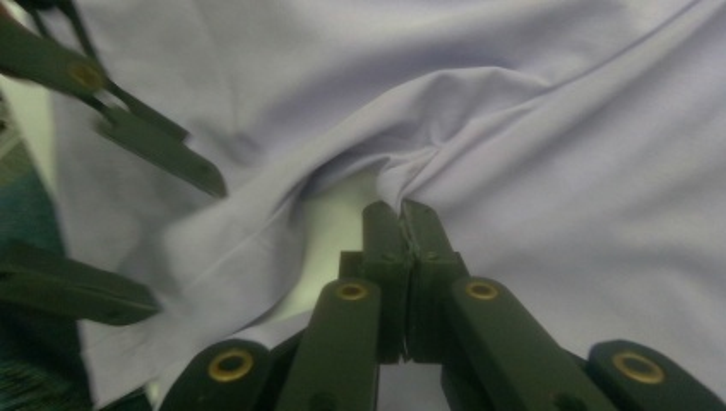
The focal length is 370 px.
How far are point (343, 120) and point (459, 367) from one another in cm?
7.6

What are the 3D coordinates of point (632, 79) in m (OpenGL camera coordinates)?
(0.069, 0.032, -0.094)

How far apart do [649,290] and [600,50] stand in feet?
0.205

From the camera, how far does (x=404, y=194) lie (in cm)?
10.5

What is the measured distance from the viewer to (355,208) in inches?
4.41

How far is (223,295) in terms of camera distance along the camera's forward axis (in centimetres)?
11.3

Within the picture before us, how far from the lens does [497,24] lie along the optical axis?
0.325 feet

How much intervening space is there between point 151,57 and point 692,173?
187mm

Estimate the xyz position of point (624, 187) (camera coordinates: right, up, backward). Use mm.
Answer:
(66, 5, -93)

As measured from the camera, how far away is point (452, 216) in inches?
3.97

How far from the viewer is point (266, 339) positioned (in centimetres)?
10.6

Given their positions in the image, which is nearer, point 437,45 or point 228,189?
point 437,45

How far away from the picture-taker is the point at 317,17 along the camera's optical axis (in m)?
0.119

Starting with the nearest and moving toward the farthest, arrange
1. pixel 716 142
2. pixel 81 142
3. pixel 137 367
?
pixel 716 142
pixel 137 367
pixel 81 142

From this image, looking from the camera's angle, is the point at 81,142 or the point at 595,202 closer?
the point at 595,202

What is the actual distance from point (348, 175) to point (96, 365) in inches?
4.06

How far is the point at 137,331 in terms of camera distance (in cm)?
12.2

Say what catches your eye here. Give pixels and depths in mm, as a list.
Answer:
- shorts [557,172]: 97 mm
